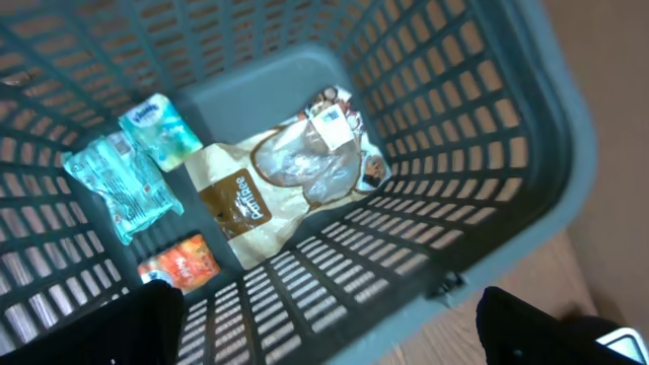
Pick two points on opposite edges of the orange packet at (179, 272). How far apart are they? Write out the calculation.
True size ~ 5.2 cm
Edges: (167, 250), (190, 291)
Size in the image = sqrt((190 - 167)**2 + (291 - 250)**2) = 47 px
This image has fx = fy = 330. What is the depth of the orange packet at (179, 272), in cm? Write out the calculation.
Depth = focal length * true size / size in the image = 330 * 5.2 / 47 = 36.5 cm
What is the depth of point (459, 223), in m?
0.27
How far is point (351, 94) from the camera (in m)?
0.45
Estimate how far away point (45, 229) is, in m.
0.28
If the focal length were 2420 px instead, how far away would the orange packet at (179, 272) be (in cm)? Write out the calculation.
Depth = focal length * true size / size in the image = 2420 * 5.2 / 47 = 267.7 cm
